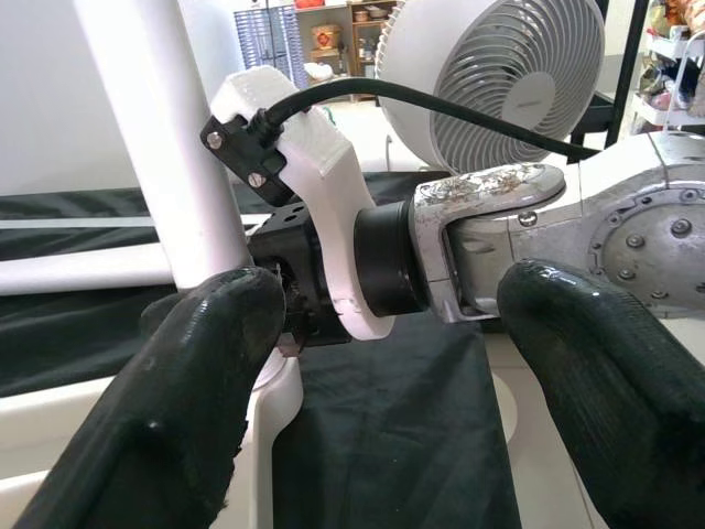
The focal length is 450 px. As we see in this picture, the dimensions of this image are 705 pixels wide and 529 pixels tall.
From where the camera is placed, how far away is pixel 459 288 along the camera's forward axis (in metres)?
0.181

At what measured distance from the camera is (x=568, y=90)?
0.524 metres

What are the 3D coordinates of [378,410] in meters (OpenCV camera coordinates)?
(0.011, 0.093, 0.278)

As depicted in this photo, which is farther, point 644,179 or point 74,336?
point 74,336

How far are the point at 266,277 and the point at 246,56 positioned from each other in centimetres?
127.4

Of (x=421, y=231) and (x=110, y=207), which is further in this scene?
(x=110, y=207)

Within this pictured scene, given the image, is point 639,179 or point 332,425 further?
point 332,425

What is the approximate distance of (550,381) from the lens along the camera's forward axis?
0.270 feet

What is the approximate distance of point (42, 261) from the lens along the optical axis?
16.39 inches

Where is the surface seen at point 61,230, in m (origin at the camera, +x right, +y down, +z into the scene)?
(-0.362, -0.037, 0.532)

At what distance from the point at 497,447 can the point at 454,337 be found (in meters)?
0.094

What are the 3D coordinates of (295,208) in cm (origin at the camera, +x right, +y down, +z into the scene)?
(-3.0, -2.4, 20.5)

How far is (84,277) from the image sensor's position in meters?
0.408

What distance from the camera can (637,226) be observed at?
0.483 feet

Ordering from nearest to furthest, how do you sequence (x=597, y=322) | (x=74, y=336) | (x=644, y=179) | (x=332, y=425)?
(x=597, y=322)
(x=644, y=179)
(x=332, y=425)
(x=74, y=336)

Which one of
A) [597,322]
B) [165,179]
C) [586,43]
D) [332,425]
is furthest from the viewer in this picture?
[586,43]

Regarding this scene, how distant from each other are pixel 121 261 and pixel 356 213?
0.314 metres

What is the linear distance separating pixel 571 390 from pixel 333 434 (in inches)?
8.33

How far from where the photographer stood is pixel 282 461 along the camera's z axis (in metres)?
0.251

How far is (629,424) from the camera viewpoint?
0.064 m

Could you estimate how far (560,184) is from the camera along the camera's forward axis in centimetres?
15.9

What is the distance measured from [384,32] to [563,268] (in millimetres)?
539

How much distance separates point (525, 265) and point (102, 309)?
0.392m
